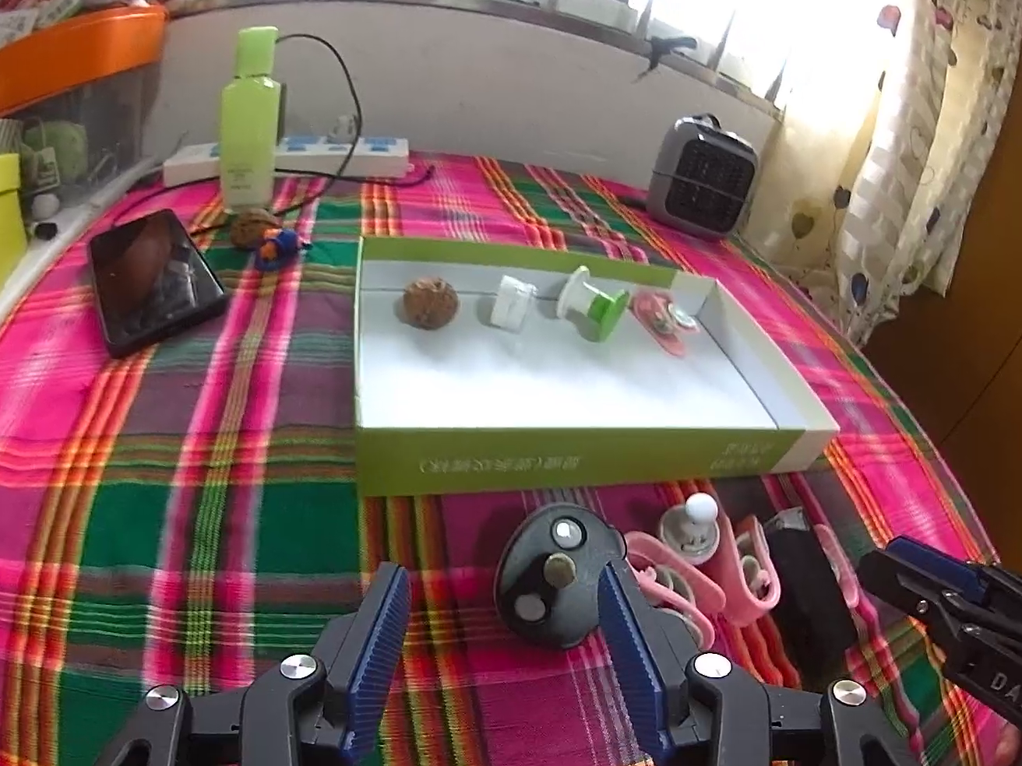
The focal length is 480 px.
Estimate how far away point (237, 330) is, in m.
0.217
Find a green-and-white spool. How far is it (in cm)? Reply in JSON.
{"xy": [596, 303], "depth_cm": 25.6}
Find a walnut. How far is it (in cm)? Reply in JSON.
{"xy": [431, 300], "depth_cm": 22.8}
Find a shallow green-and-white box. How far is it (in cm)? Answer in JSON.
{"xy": [581, 459], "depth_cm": 17.8}
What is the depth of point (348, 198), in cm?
34.8
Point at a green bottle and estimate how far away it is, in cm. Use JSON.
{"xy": [251, 117], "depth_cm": 25.3}
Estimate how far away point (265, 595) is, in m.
0.138
